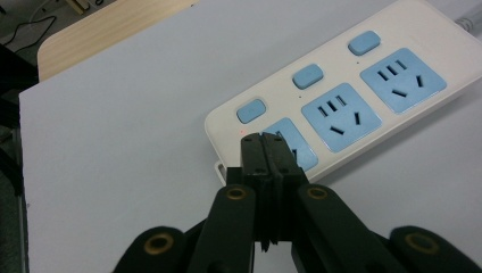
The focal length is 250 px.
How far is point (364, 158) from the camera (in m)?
0.16
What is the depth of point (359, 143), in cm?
13.6
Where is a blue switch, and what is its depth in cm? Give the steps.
Pixel: (365, 42)
Endpoints: (351, 50), (377, 35)
Size in the image = sqrt((377 - 351)^2 + (50 - 35)^2) = 30 px
True size ≈ 1.8 cm
Depth = focal length * true size / size in the image = 250 * 1.8 / 30 = 15.0 cm
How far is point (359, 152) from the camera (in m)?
0.14
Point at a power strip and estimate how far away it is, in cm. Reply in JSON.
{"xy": [397, 66], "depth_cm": 14.6}
